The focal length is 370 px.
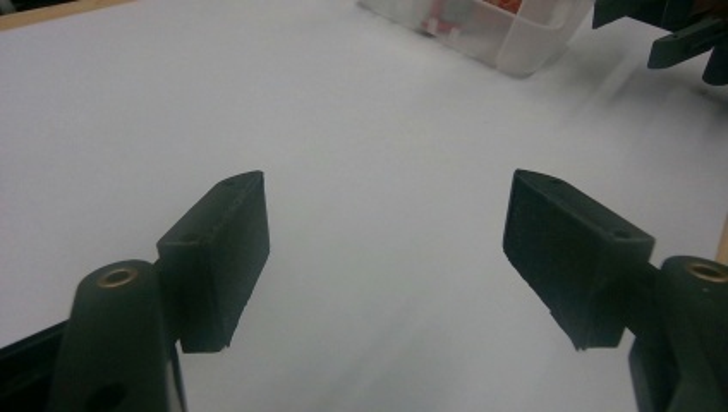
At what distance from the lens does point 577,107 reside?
1.092 ft

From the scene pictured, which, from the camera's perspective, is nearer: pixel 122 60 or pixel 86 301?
pixel 86 301

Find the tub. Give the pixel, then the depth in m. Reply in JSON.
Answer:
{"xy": [522, 45], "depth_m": 0.325}

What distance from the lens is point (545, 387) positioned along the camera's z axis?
168 mm

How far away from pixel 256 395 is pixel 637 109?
393mm

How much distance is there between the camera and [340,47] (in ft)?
1.160

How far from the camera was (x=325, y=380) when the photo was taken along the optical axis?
16.0 cm

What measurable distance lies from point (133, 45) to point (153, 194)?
0.595 ft

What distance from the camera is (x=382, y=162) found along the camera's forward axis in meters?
0.254

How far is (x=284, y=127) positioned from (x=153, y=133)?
8.6 centimetres

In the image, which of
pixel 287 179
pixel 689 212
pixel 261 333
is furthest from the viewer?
pixel 689 212

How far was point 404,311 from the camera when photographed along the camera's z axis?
0.606ft

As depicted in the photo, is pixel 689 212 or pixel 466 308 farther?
pixel 689 212

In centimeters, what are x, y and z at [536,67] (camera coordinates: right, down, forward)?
(15.9, -12.8, 34.2)

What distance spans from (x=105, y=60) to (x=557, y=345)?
372 millimetres

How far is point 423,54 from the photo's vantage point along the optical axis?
0.362 metres

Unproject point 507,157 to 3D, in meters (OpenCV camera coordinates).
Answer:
(0.105, -0.036, 0.273)

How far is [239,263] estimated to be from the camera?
0.280 ft
